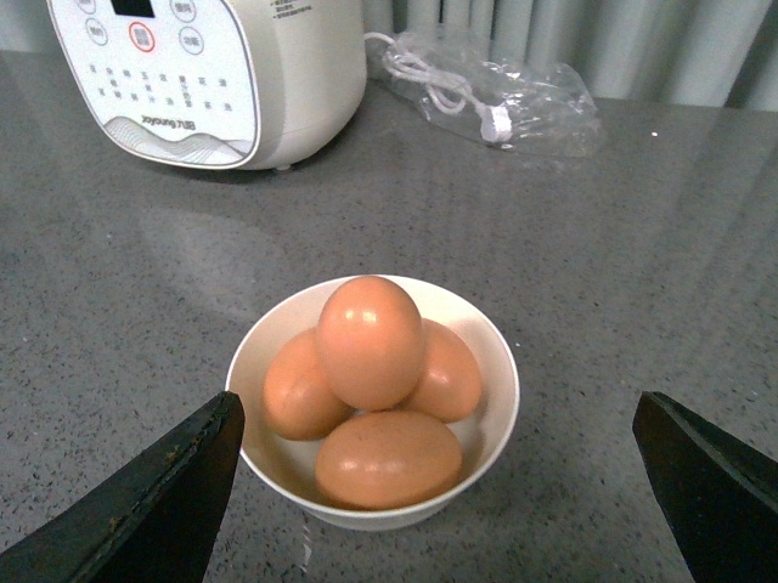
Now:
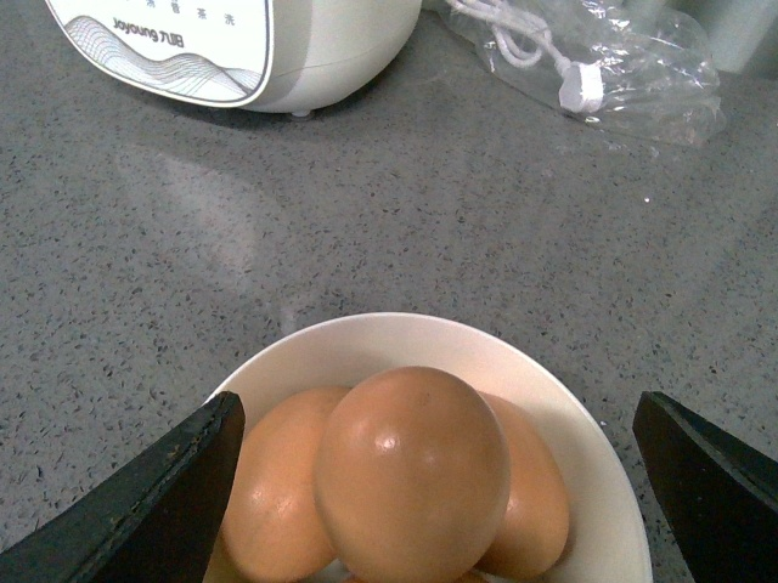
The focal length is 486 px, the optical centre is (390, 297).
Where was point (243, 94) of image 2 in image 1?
[240, 157]
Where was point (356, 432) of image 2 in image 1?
[336, 310]
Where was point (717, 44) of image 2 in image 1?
[604, 79]
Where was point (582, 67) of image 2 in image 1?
[492, 109]
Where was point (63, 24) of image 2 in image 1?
[103, 124]
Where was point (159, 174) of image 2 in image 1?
[183, 222]
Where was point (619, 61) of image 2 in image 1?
[517, 101]
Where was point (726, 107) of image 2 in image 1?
[608, 125]
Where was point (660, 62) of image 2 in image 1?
[549, 99]
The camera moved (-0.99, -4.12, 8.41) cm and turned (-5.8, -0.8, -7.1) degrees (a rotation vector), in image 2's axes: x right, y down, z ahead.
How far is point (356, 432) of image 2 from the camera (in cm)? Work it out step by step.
Match in image 1: (336, 310)
Lens distortion: small
Without the rotation = (336, 310) rotated by (5.8, 0.8, 7.1) degrees = (345, 254)
Shift in y = 254 - 432 = -178 px
Pixels from centre = 254 - 297 = -43 px
Depth = (focal length × move down - pixels from centre × move ahead) / shift = (486 × (-4.12) - (-43) × 8.41) / (-178) = (-2002.32 - (-361.63)) / (-178) = -1640.69 / (-178) = 9.2 cm
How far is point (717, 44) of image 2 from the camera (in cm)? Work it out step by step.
Match in image 1: (604, 79)
Lens distortion: small
Without the rotation = (604, 79) rotated by (5.8, 0.8, 7.1) degrees = (653, 46)
Shift in x = 653 - 717 = -64 px
Pixels from centre = 653 - 390 = 263 px
Depth = (focal length × move right - pixels from centre × move ahead) / shift = (486 × (-0.99) - 263 × 8.41) / (-64) = (-481.14 - 2211.83) / (-64) = -2692.97 / (-64) = 42.1 cm
